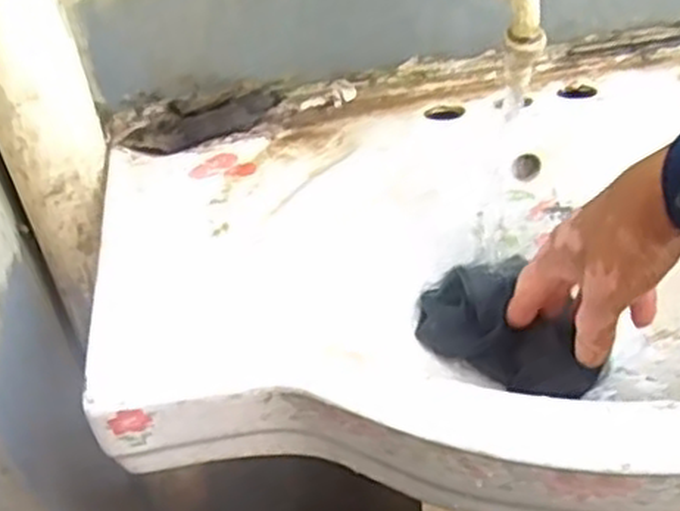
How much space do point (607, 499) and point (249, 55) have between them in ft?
1.502

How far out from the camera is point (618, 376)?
2.030 ft

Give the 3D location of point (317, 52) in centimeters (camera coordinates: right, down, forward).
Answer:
(-1.8, -15.8, 70.1)

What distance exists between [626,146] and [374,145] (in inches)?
7.50

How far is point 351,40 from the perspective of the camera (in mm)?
705

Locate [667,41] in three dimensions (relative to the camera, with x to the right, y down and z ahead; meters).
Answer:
(0.271, -0.173, 0.724)

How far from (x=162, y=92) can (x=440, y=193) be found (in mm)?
238

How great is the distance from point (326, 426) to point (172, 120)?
333mm

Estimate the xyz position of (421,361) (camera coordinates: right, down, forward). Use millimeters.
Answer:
(61, 80, 630)

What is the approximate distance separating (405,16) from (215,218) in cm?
25.4

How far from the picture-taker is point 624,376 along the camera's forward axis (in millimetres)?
617

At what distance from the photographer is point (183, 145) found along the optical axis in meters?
0.657

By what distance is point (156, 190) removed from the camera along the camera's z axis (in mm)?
603

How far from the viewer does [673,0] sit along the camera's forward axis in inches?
28.33

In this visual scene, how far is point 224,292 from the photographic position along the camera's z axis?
0.510 meters

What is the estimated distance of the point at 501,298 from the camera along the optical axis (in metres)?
0.601

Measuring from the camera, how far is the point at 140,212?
576mm
